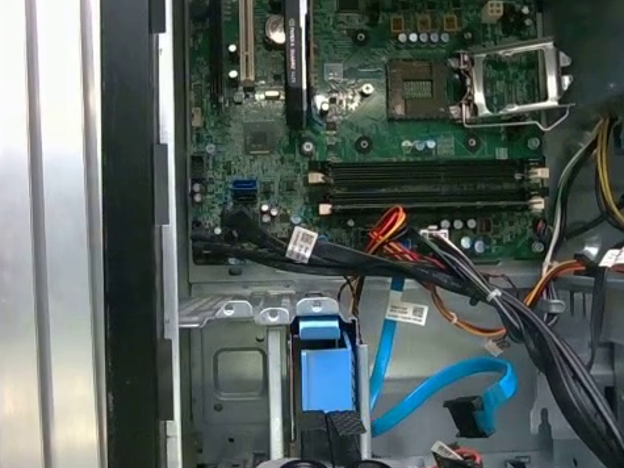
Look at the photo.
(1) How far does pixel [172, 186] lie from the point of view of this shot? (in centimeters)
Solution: Approx. 20.3 cm
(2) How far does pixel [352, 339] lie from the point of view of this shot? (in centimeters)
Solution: Approx. 22.7 cm
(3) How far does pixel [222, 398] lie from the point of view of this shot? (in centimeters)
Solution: Approx. 36.3 cm
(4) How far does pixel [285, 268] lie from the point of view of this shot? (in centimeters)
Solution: Approx. 29.5 cm
